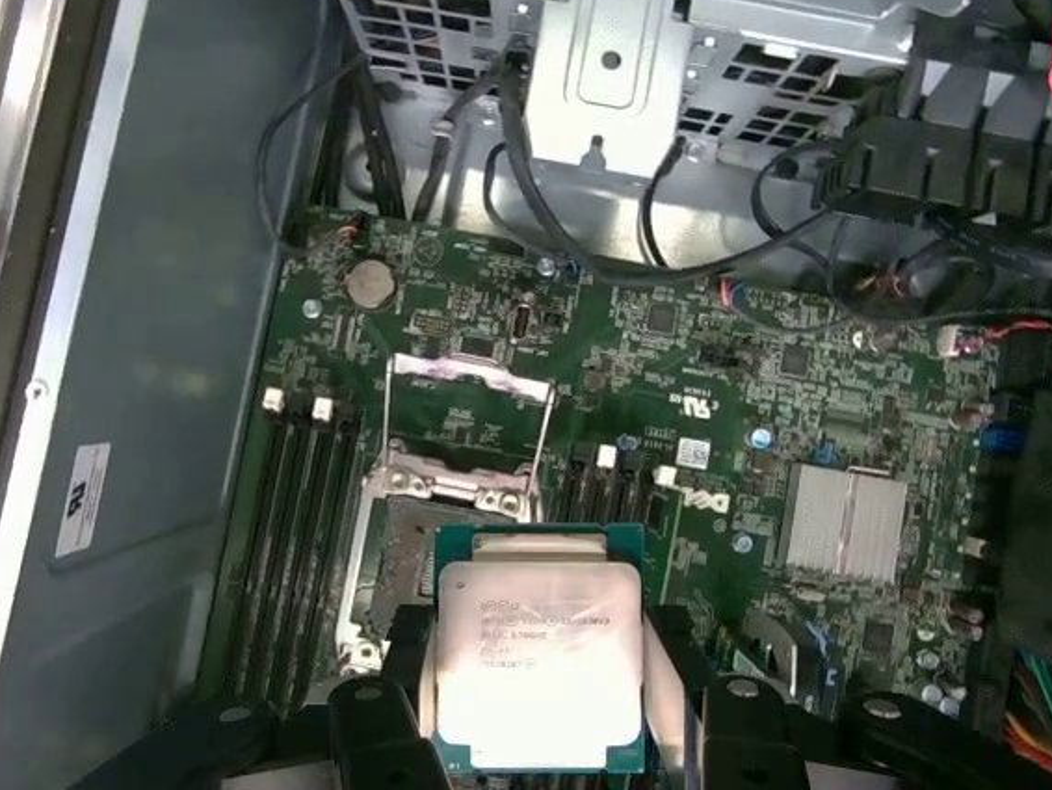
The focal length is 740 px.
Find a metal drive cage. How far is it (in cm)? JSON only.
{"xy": [625, 10], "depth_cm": 23.6}
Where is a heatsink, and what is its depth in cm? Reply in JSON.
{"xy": [846, 521], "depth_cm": 29.4}
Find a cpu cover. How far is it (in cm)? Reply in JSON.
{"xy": [458, 486], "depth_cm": 30.0}
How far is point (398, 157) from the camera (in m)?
0.335
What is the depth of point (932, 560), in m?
0.301
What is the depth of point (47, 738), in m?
0.207
